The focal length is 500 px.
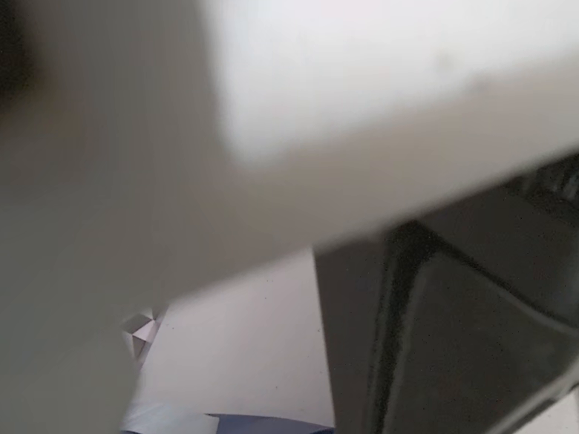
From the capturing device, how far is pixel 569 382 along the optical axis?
0.192 feet

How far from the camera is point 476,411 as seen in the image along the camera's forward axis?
66mm

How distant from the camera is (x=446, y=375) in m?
0.069

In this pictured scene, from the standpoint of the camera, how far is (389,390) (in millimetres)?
82
